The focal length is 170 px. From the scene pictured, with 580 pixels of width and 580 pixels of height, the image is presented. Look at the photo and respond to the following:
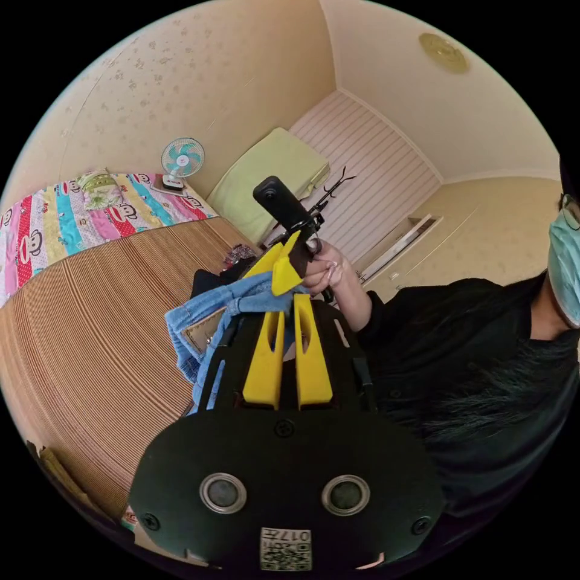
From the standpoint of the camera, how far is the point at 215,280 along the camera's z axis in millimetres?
703

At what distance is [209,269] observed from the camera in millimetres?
854

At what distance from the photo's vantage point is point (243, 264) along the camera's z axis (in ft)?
2.885
